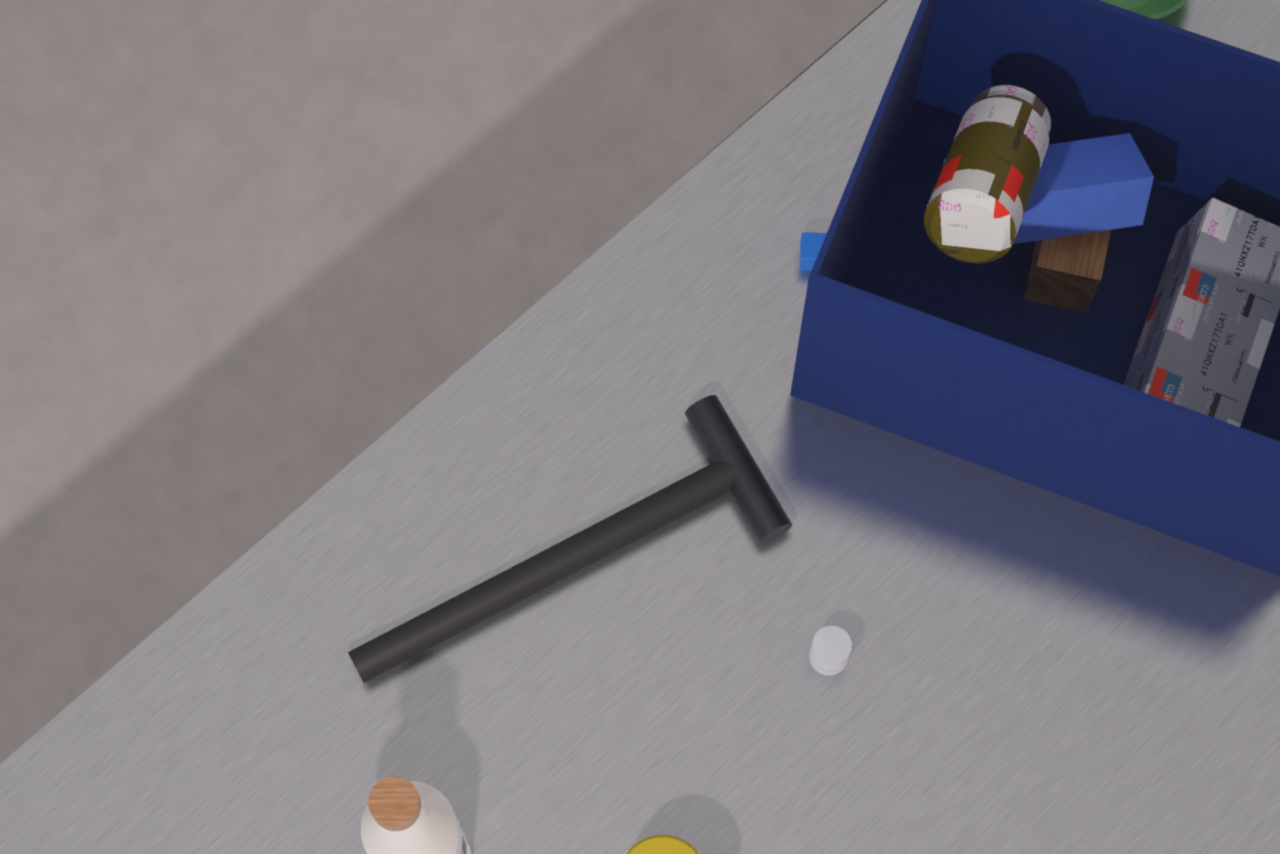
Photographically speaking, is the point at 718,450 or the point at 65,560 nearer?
the point at 718,450

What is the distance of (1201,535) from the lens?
1676mm

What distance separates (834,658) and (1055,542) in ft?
0.623

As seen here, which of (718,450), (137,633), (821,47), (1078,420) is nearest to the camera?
(1078,420)

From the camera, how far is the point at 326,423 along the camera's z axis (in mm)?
2448

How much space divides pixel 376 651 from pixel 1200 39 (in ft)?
2.278

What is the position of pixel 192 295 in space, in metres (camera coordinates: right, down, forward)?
(-0.468, -0.138, 2.495)

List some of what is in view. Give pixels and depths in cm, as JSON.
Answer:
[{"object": "box", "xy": [1211, 314], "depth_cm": 167.1}, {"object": "hammer", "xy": [595, 543], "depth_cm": 167.4}]

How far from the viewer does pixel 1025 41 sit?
1.669 metres

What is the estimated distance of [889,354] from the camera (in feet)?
5.228

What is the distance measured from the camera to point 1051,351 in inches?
68.65

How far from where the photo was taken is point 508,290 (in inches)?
98.24

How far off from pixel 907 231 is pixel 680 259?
0.559ft

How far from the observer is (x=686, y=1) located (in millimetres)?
2607

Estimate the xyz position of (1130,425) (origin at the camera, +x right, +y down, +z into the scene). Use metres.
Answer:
(0.318, -0.001, 1.546)

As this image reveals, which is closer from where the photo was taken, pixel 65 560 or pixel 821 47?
pixel 65 560

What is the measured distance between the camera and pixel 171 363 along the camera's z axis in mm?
2470

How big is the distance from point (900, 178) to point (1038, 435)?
26.6cm
